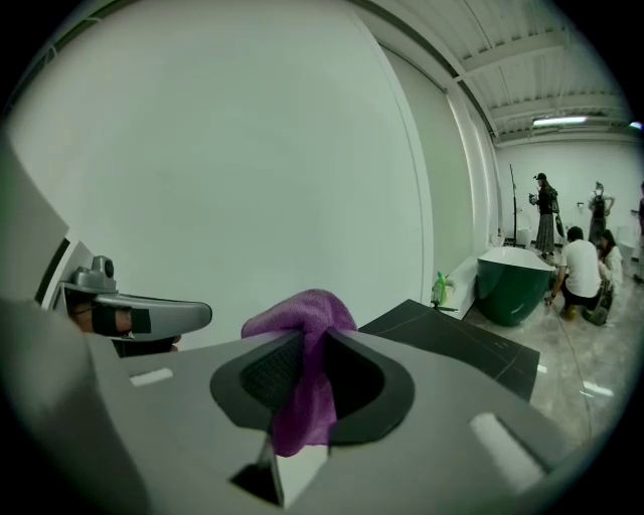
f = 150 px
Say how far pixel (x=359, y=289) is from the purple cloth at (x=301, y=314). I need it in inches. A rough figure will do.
15 inches.
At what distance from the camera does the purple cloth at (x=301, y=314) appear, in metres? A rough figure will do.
0.11 metres.
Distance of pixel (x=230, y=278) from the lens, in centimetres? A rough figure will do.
30 centimetres.
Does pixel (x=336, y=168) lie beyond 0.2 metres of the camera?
Yep.
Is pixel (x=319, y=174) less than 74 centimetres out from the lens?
Yep.
